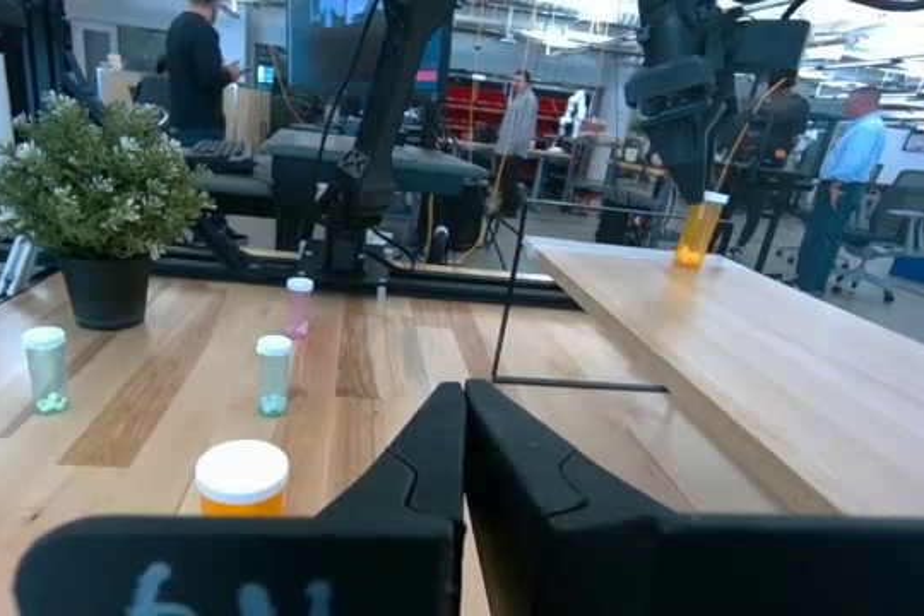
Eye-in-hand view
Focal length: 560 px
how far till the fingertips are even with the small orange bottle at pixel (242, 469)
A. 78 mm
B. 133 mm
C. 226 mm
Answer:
B. 133 mm
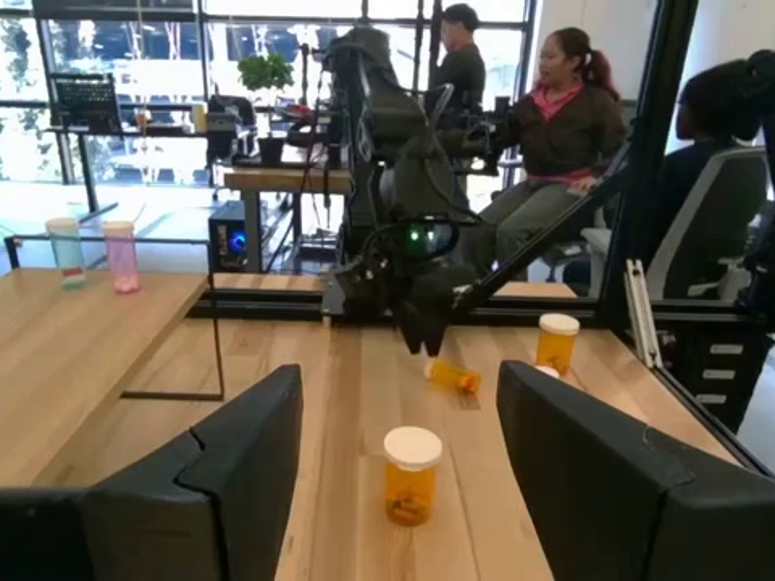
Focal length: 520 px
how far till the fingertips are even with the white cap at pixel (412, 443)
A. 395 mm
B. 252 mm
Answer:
B. 252 mm
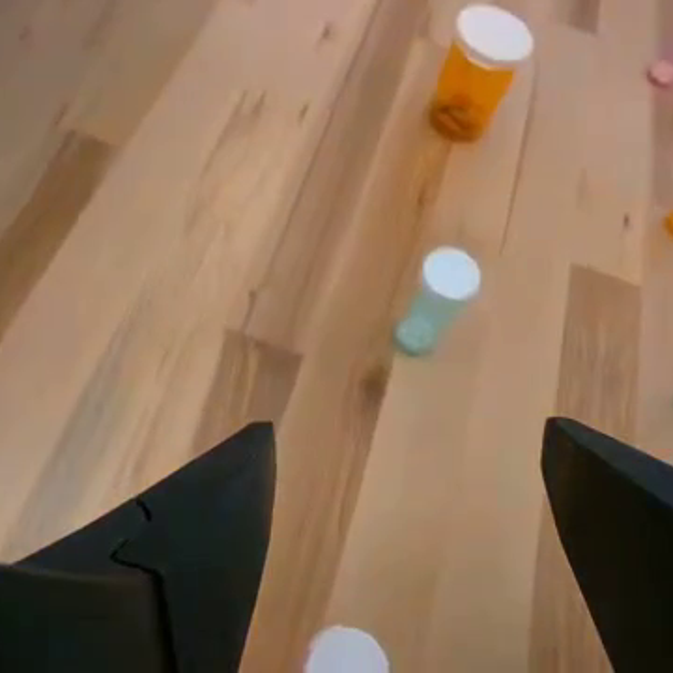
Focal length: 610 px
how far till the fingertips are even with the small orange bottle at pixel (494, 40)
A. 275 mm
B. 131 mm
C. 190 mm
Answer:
A. 275 mm
